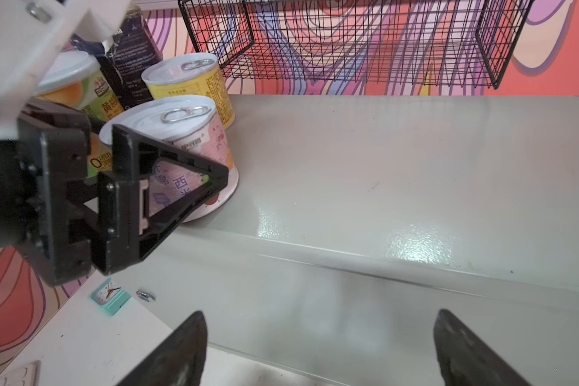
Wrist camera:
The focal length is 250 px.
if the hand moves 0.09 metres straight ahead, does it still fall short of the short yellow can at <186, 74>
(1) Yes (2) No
(1) Yes
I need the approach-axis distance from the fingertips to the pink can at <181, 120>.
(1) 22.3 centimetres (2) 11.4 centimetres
(2) 11.4 centimetres
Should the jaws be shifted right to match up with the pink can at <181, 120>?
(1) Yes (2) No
(2) No
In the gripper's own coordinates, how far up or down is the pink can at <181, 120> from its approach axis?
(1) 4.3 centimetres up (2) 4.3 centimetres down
(1) 4.3 centimetres up
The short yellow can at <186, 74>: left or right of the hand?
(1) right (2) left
(2) left
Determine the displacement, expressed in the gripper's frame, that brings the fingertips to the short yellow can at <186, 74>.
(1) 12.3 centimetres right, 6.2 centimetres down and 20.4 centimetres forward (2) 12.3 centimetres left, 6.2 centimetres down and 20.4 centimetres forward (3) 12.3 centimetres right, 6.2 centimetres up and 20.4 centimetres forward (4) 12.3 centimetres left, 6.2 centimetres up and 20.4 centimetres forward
(4) 12.3 centimetres left, 6.2 centimetres up and 20.4 centimetres forward
